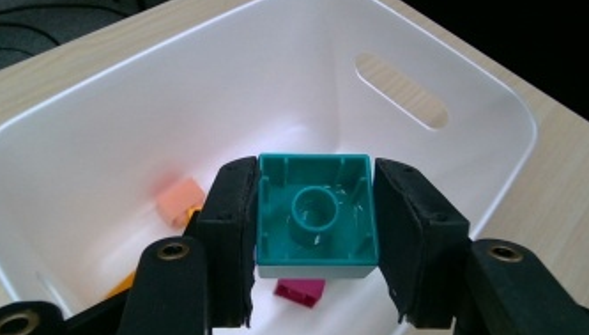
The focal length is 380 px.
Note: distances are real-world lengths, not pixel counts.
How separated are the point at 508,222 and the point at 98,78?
1.168 ft

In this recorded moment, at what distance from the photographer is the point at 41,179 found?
19.6 cm

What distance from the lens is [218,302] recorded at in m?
0.079

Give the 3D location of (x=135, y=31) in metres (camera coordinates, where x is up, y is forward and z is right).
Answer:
(0.154, 0.428, -0.180)

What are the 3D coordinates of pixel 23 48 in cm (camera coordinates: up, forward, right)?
(38.4, 120.5, -87.5)

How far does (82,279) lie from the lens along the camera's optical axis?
0.248 m

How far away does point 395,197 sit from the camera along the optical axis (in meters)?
0.088

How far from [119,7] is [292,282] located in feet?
4.725

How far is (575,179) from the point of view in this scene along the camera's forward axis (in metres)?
0.402

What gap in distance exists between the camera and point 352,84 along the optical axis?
31.4cm

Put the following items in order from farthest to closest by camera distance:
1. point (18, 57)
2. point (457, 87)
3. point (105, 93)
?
point (18, 57), point (457, 87), point (105, 93)

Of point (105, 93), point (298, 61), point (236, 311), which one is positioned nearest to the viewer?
point (236, 311)

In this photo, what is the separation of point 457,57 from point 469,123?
0.147 ft

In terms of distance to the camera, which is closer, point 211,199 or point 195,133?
point 211,199

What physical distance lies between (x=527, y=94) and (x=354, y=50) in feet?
0.939

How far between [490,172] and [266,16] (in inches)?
6.89

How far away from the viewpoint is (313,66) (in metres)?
0.319

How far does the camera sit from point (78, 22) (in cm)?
130.1

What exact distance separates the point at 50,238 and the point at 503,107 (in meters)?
0.277

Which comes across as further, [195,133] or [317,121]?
[317,121]

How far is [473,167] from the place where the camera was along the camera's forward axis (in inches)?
10.31

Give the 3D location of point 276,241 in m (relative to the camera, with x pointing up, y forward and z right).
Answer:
(-0.020, 0.101, -0.005)

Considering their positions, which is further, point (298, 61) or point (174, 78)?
point (298, 61)
